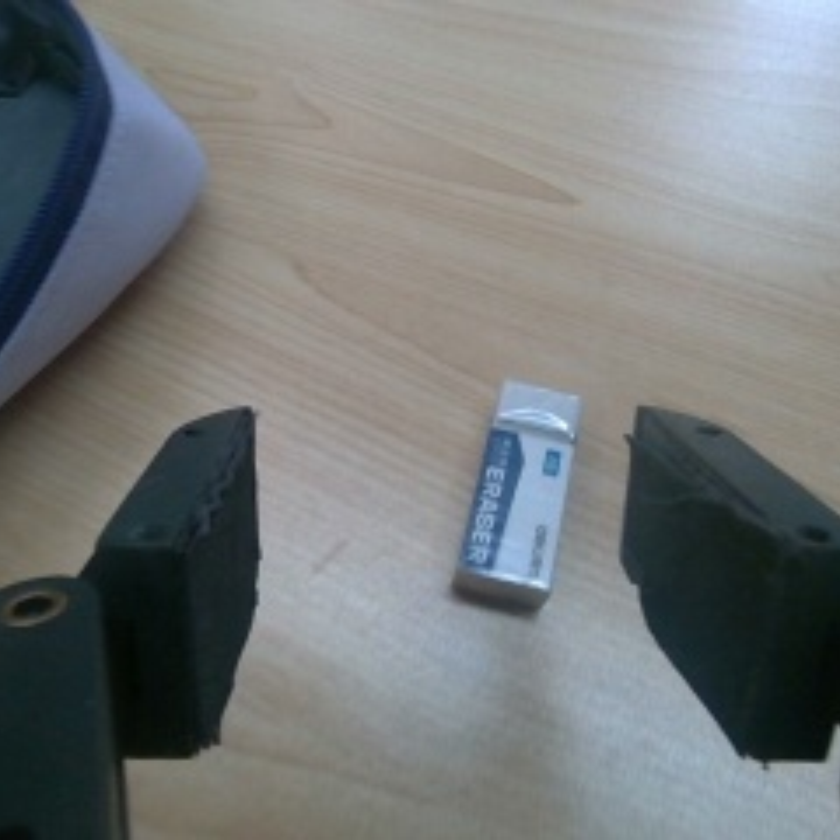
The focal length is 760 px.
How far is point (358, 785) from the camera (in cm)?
13.2
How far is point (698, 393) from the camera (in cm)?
17.0
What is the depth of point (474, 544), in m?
0.142
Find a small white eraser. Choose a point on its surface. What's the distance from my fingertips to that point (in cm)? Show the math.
Where the fingertips would meet: at (436, 463), depth ≈ 11.2 cm
Small white eraser: at (519, 491), depth ≈ 14.7 cm
Ahead = object depth - fingertip depth = 14.7 - 11.2 = 3.5 cm
Right of the fingertips ≈ 1.9 cm
Down from the fingertips ≈ 0.7 cm
Total distance = √(ahead² + right² + down²) = √(3.5² + 1.9² + 0.7²) = 4.0 cm
